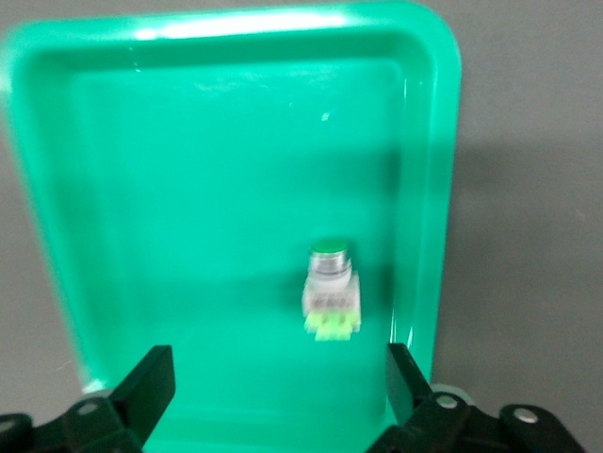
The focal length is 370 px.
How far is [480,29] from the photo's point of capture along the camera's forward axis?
0.21 meters

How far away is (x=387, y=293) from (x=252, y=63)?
0.18m

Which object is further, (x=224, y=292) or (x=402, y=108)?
(x=224, y=292)

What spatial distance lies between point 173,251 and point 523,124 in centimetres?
25.5

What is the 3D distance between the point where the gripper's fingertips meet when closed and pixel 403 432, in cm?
8.6

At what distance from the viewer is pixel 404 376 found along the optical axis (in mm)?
123

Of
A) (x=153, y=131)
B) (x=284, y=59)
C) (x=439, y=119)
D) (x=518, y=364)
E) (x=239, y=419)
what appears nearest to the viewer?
(x=439, y=119)

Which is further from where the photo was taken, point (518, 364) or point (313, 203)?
point (518, 364)

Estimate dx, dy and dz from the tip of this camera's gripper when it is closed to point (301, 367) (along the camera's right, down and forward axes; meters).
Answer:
(0.008, 0.053, 0.142)

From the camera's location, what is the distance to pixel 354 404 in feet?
1.03

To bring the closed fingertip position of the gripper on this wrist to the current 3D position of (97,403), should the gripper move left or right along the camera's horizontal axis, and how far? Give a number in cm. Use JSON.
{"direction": "left", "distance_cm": 5.1}

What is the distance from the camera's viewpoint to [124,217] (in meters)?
0.27

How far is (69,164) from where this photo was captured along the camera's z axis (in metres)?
0.24

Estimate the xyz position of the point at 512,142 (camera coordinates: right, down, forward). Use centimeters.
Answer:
(13.1, -5.5, 22.8)

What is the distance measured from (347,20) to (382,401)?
0.28m

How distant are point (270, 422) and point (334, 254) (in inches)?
7.12

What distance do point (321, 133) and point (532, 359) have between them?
238 mm

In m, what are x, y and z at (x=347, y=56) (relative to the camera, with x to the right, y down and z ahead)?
(0.025, -0.103, 0.215)

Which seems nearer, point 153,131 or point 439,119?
point 439,119

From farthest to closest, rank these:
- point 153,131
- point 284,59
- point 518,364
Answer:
point 518,364 > point 153,131 > point 284,59

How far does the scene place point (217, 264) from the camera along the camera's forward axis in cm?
27.9

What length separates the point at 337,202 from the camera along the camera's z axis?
0.25 meters

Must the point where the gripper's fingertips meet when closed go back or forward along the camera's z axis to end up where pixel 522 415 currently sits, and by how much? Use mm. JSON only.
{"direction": "back", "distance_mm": 68}

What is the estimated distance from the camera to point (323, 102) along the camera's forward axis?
0.23 metres

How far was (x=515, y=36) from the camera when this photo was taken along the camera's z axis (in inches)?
8.20

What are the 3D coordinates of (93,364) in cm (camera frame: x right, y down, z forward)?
(-16.5, 10.5, 28.3)

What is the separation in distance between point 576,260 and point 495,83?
13.6 cm
